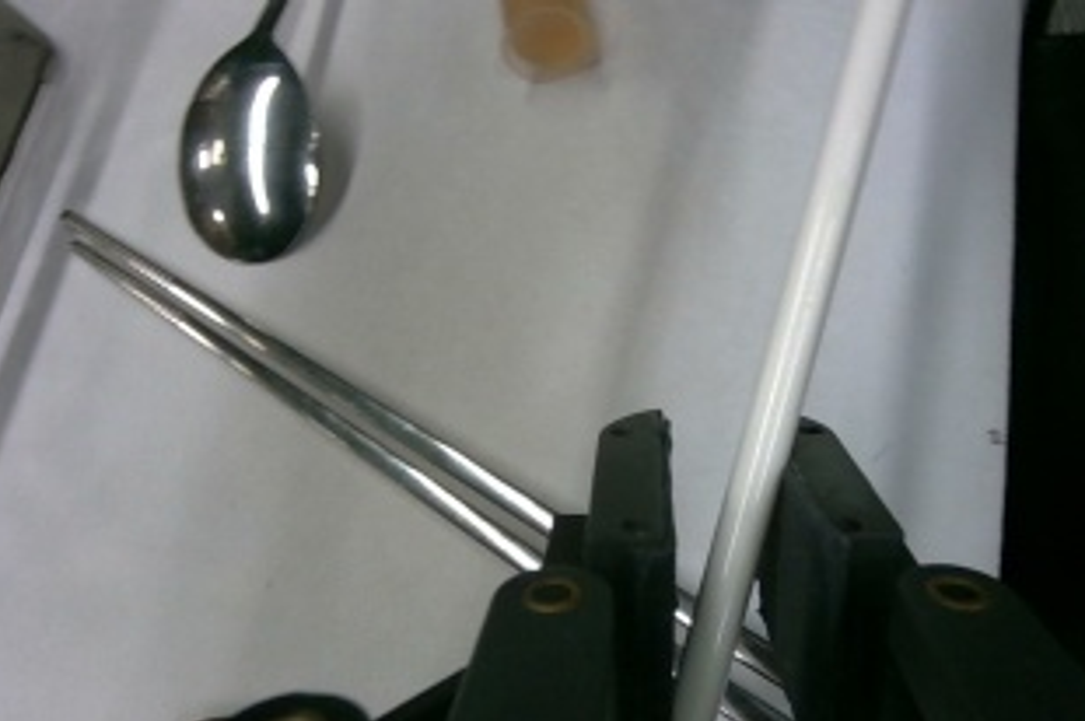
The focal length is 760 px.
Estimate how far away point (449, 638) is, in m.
0.150
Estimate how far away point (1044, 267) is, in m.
0.212
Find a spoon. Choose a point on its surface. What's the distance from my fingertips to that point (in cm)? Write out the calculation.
Where the fingertips would meet: pixel (711, 471), depth: about 11.4 cm
Spoon: pixel (253, 159), depth: about 17.7 cm
Ahead = object depth - fingertip depth = 17.7 - 11.4 = 6.3 cm
Right of the fingertips: about -10.2 cm
Down from the fingertips: about -6.9 cm
Straight-line distance = sqrt(ahead^2 + right^2 + down^2) = sqrt(6.3^2 + (-10.2)^2 + (-6.9)^2) = 13.8 cm
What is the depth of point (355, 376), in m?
0.168
